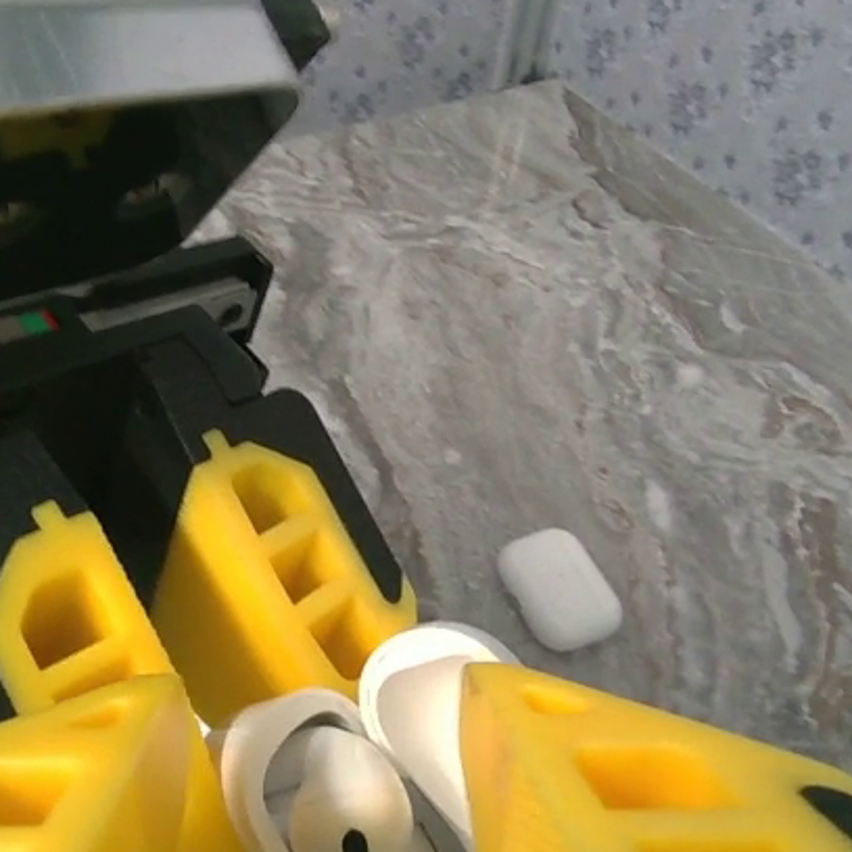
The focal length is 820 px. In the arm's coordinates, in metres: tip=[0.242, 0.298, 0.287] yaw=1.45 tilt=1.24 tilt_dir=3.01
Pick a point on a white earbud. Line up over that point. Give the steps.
White earbud: pixel (349, 819)
Where the gripper would land: (320, 746)
Error right in the image ≈ 0.003 m
Error up in the image ≈ -0.009 m
Image right, in the arm's axes = (cos(yaw), sin(yaw)) = (cos(1.45), sin(1.45)) = (0.121, 0.993)
Image up, in the arm's axes = (-sin(yaw), cos(yaw)) = (-0.993, 0.121)
Move = error right × image right + error up × image up = 0.003 × (0.121, 0.993) + (-0.009) × (-0.993, 0.121) = (0.009, 0.002) m
Goal = tip + move = (0.242, 0.298) + (0.009, 0.002) = (0.251, 0.300) m
Distance to move = √(0.009² + 0.002²) = 0.009 m
Lined up already (within 0.02 m)? 0.009 < 0.02, so yes
